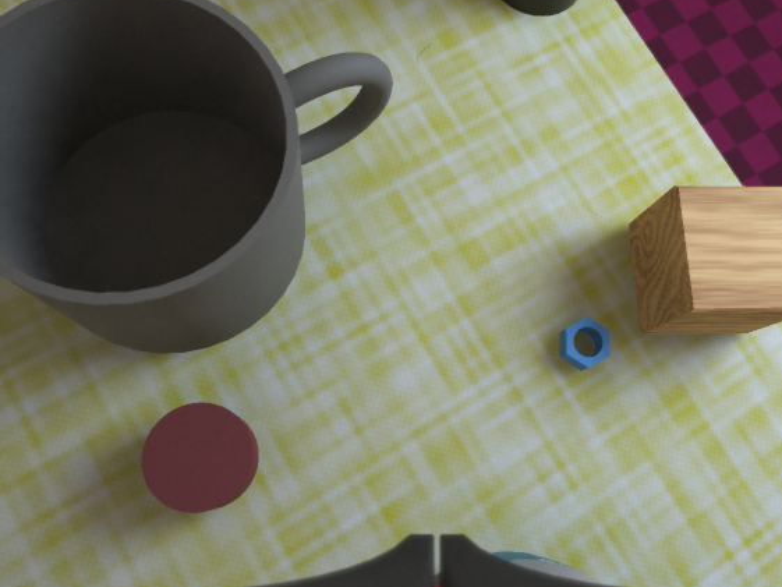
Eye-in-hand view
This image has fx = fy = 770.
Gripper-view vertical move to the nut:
Up
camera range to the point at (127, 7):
22 centimeters
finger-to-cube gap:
17 centimeters
